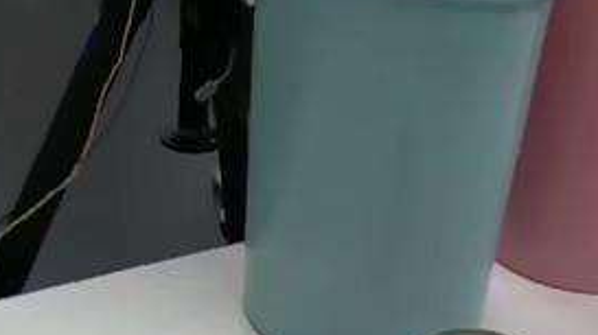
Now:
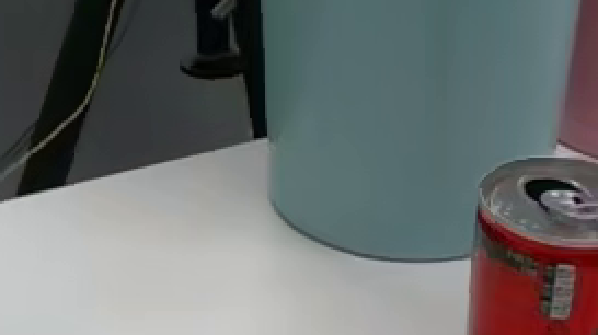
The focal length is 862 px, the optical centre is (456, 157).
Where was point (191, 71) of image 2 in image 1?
[171, 144]
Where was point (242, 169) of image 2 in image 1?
[219, 275]
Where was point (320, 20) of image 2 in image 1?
[298, 179]
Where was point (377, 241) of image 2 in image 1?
out of view
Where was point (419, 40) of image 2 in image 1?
[378, 203]
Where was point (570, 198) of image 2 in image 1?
out of view
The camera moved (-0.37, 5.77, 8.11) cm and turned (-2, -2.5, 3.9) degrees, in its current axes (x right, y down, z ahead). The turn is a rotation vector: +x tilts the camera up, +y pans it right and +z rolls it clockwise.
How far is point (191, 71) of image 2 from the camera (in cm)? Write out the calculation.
Same point in image 1: (171, 144)
Lens distortion: small
Without the rotation = (171, 144) rotated by (2, 2.5, -3.9) degrees = (211, 132)
Parallax in y = 132 - 71 = 61 px
Pixels from centre = 132 - 157 = -25 px
Depth = (focal length * move down - pixels from centre * move ahead) / parallax = (862 * 5.77 - (-25) * 8.11) / 61 = (4973.74 - (-202.75)) / 61 = 5176.49 / 61 = 84.9 cm
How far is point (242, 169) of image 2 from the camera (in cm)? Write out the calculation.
Same point in image 1: (219, 275)
Lens distortion: small
Without the rotation = (219, 275) rotated by (2, 2.5, -3.9) degrees = (267, 258)
Parallax in y = 258 - 169 = 89 px
Pixels from centre = 258 - 157 = 101 px
Depth = (focal length * move down - pixels from centre * move ahead) / parallax = (862 * 5.77 - 101 * 8.11) / 89 = (4973.74 - 819.11) / 89 = 4154.63 / 89 = 46.7 cm
